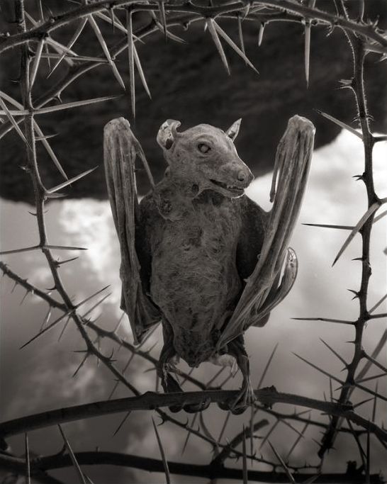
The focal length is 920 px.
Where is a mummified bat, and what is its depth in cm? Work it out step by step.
Position in the image: (204, 241)
Opposite edges: (200, 409), (204, 124)
Size in the image = sqrt((204 - 200)**2 + (409 - 124)**2) = 285 px
Real size ~ 14.0 cm
Depth = focal length * real size / size in the image = 920 * 14.0 / 285 = 45.2 cm
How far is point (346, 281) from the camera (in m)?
0.617
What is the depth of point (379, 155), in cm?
64.4
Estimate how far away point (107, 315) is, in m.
0.644
